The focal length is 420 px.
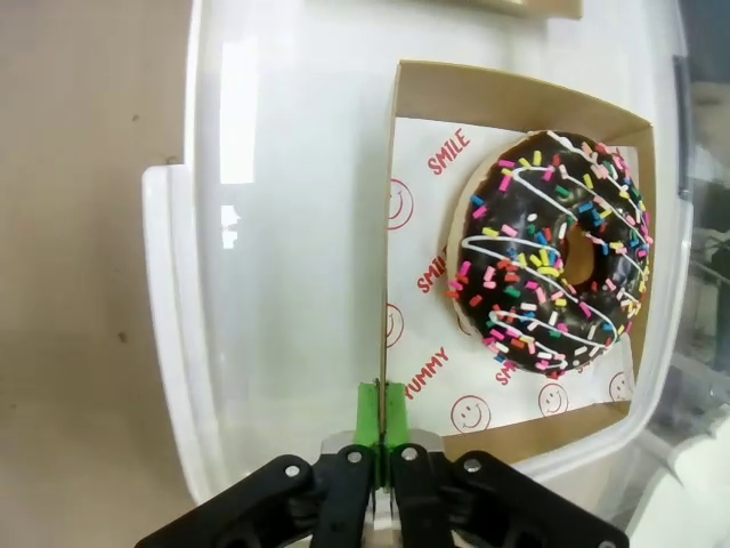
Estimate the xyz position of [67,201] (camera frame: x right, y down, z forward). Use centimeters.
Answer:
(-12.5, -3.7, 14.6)

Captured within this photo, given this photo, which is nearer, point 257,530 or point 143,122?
point 257,530

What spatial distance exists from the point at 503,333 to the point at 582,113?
0.314 ft

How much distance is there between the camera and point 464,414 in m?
0.17

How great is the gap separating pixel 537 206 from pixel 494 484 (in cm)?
9.2

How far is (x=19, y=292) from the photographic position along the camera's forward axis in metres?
0.15

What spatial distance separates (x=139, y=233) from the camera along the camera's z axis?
15.5cm

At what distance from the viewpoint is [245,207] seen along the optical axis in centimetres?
15.9

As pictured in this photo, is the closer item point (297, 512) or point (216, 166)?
point (297, 512)

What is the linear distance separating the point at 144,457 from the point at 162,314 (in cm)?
8.8

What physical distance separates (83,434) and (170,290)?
0.10 meters

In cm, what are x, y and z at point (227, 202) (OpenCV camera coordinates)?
(-5.2, -3.3, 15.7)

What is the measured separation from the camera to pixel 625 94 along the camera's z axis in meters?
0.18

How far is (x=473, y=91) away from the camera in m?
0.13

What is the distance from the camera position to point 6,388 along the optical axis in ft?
0.52

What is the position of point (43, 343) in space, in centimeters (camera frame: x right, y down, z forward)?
(-14.9, 2.7, 15.7)

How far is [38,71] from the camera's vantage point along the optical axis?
0.13m

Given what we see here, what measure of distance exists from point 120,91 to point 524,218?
0.17 metres

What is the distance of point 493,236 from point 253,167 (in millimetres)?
94

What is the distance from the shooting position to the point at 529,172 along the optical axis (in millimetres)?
131

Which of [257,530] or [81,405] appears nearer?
[257,530]
